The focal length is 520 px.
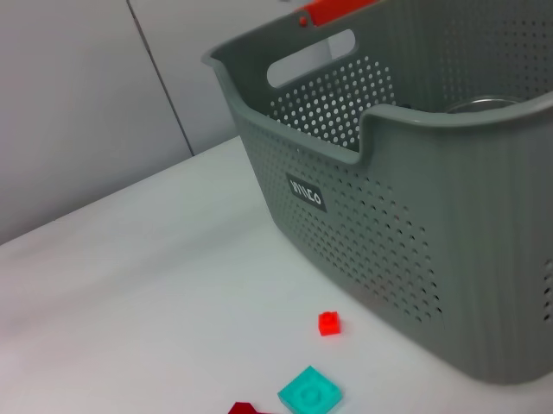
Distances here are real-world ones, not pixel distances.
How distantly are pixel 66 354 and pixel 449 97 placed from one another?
1.546ft

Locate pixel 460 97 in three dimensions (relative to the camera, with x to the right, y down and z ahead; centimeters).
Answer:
(19.2, -12.1, 56.8)

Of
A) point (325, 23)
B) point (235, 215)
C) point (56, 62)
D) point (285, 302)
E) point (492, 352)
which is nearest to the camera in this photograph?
point (492, 352)

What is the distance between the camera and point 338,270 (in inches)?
16.53

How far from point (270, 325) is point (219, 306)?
2.52 inches

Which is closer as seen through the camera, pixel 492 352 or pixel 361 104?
pixel 492 352

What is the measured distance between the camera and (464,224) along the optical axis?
0.846 ft

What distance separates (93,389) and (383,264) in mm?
269

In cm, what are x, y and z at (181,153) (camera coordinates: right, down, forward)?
(-16.0, -8.9, 83.0)

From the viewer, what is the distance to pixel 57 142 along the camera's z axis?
0.750 m

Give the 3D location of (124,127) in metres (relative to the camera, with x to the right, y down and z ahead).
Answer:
(-0.232, -0.123, 0.780)

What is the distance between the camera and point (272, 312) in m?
0.452

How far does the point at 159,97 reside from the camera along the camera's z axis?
78.3 centimetres

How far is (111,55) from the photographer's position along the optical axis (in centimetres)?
73.4

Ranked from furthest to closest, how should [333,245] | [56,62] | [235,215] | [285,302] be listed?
[56,62], [235,215], [285,302], [333,245]

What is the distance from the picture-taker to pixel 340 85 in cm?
56.8

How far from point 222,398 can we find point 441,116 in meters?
0.269

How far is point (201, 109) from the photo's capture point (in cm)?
81.6

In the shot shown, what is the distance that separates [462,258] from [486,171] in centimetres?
5.7

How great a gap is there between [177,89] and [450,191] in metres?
0.614

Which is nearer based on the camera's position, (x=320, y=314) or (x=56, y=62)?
(x=320, y=314)

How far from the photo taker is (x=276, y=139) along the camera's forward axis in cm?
39.2

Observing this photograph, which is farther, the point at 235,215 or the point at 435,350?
the point at 235,215
